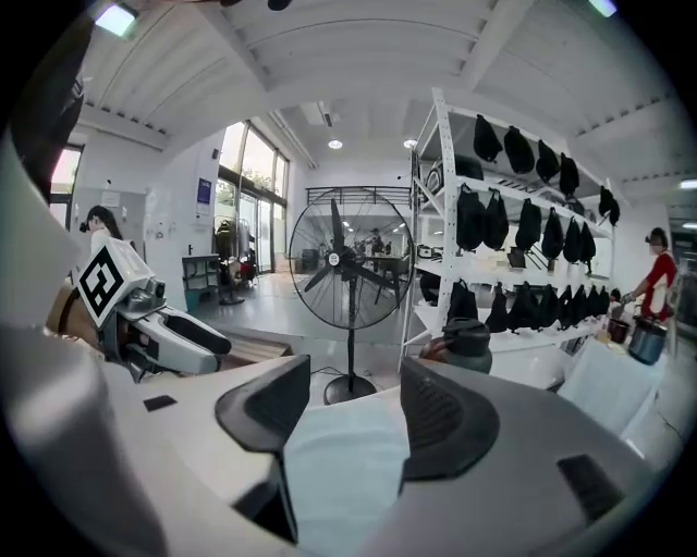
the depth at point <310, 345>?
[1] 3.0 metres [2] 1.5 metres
2

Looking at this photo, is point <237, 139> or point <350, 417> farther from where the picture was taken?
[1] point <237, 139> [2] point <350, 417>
1

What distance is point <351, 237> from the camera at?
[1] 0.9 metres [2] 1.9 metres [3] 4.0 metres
1

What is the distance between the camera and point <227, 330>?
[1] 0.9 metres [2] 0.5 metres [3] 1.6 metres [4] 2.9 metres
3

